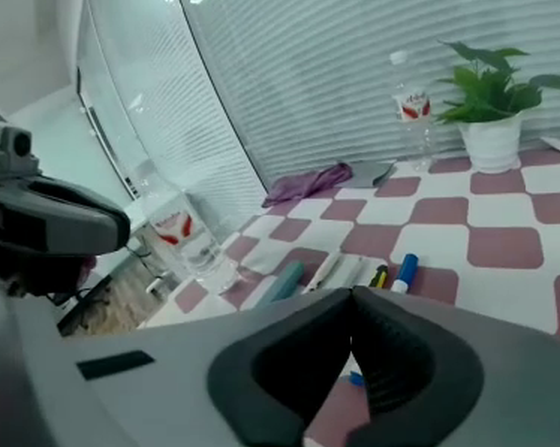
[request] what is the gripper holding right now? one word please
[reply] nothing
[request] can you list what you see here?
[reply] there's a checkered tablecloth, a potted plant, clear bottles with red and white labels, some markers, a purple cloth and part of a gripper.
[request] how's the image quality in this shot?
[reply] it's bright but a bit soft and blurry, especially on the left side.
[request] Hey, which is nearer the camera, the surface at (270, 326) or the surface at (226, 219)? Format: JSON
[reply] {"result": "surface at (270, 326)"}
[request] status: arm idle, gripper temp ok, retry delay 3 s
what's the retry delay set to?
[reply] the retry delay is 3 s.
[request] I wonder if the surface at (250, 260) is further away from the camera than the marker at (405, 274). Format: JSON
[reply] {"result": true}
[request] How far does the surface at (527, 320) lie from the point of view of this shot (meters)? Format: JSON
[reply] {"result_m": 0.115}
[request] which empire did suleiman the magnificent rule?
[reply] the ottoman empire
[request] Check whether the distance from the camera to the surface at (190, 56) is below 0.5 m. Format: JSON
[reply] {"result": false}
